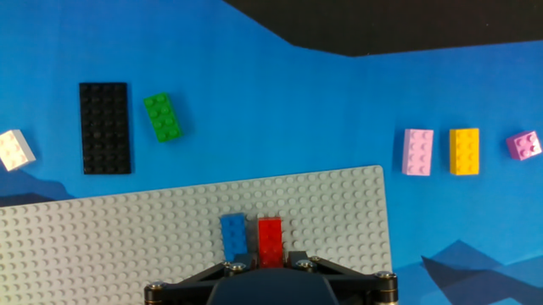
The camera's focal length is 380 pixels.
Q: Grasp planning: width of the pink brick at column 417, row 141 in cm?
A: 1.9 cm
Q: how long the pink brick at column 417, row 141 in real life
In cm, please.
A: 3.2 cm
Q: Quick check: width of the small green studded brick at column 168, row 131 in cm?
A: 1.6 cm
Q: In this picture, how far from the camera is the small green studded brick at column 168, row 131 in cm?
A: 26.6 cm
